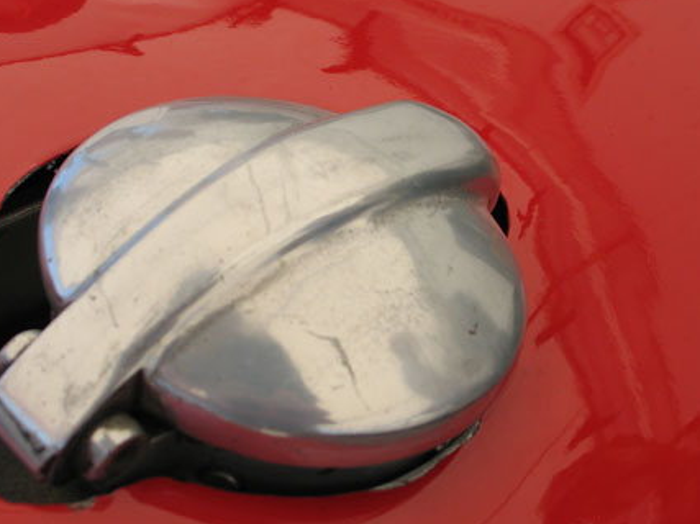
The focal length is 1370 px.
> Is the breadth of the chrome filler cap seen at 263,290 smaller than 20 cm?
yes
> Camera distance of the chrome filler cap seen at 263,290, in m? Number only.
0.290
